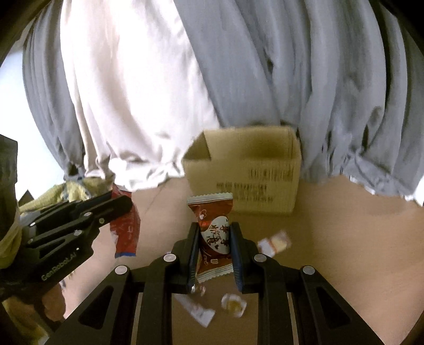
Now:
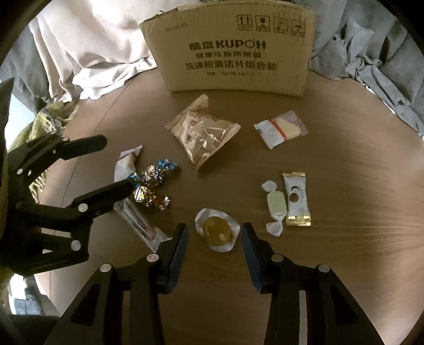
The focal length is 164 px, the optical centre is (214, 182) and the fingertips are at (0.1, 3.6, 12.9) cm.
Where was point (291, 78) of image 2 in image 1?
[284, 205]
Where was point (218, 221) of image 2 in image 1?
[235, 301]
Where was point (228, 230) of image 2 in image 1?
[240, 306]
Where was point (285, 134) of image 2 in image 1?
[276, 249]
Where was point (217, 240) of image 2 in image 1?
[234, 311]
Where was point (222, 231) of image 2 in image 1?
[237, 305]
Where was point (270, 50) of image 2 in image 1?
[269, 190]
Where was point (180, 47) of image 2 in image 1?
[210, 183]
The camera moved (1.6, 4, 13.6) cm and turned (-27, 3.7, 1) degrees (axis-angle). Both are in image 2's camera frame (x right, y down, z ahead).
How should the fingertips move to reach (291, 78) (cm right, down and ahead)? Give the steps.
Same point in image 1: (284, 205)
Lens distortion: too large to triangulate
Depth by eye ~ 18.0 cm
Right of the camera ~ 11.1 cm
Down from the camera ~ -14.9 cm
From the fingertips = (right, down, depth) - fingertips = (11.1, -14.9, 18.0) - (0.1, 3.6, 12.9) = (11.0, -18.5, 5.1) cm
If I closed now, would that point be between the fingertips? no
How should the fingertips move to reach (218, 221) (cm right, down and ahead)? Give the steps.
Same point in image 1: (235, 301)
Lens distortion: too large to triangulate
Depth by eye ~ 14.7 cm
Right of the camera = (x - centre x) * depth / focal length = (218 - 214) * 14.7 / 164 = 0.4 cm
Down from the camera = (y - centre y) * depth / focal length = (221 - 182) * 14.7 / 164 = 3.5 cm
From the fingertips = (right, down, depth) - fingertips = (0.4, 3.5, 14.7) - (0.1, 3.6, 12.9) = (0.3, -0.1, 1.8) cm
If I closed now, would that point be between the fingertips? no
